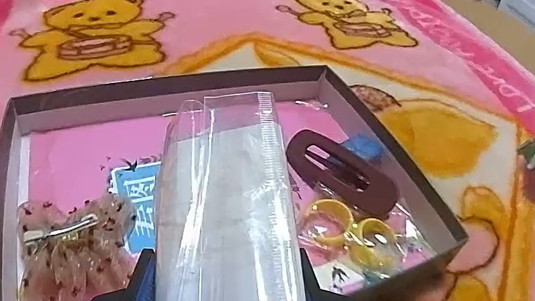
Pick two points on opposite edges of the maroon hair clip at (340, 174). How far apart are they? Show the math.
True span ≈ 3.5 cm
Edges: (331, 193), (353, 152)
Span in the image = √((353 − 331)² + (193 − 152)²) = 47 px
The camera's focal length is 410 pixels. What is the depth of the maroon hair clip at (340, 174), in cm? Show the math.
Depth = focal length × true span ÷ span in the image = 410 × 3.5 ÷ 47 = 30.5 cm
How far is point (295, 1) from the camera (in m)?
0.610
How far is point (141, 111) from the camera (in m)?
0.361
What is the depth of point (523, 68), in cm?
56.9
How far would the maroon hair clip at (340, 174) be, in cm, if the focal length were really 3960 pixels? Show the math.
Depth = focal length × true span ÷ span in the image = 3960 × 3.5 ÷ 47 = 294.9 cm
